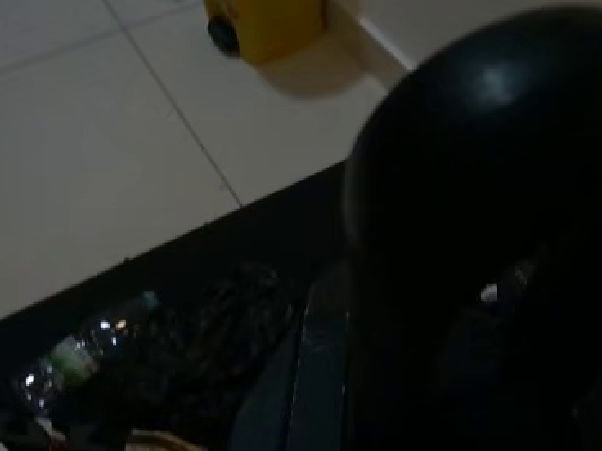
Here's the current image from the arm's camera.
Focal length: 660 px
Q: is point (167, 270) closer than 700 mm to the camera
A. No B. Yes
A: A. No
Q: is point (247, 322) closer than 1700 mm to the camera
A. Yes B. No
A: A. Yes
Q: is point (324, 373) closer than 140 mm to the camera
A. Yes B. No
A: A. Yes
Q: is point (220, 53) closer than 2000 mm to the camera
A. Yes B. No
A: A. Yes
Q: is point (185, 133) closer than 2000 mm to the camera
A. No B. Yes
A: B. Yes
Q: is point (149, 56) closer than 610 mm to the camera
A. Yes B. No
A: B. No
